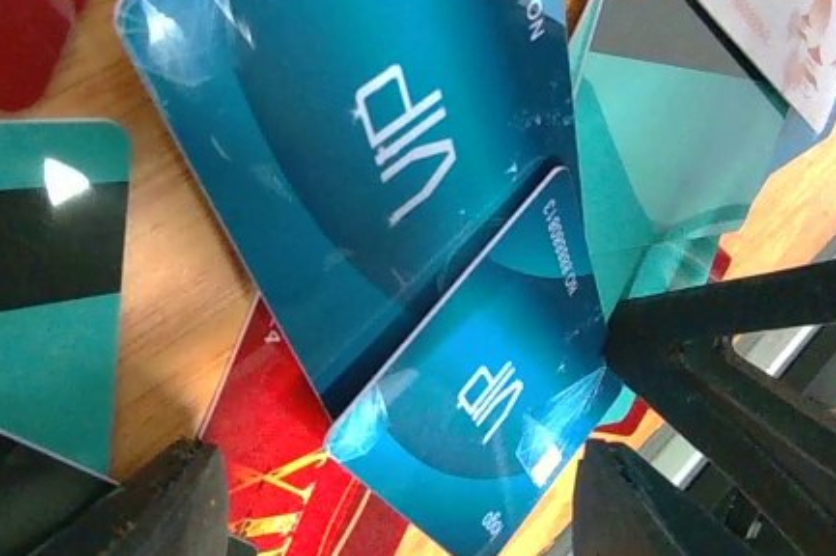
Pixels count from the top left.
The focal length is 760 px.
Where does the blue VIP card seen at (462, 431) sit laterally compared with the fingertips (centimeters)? 1.0 cm to the right
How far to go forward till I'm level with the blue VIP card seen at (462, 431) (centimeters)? about 2.7 cm
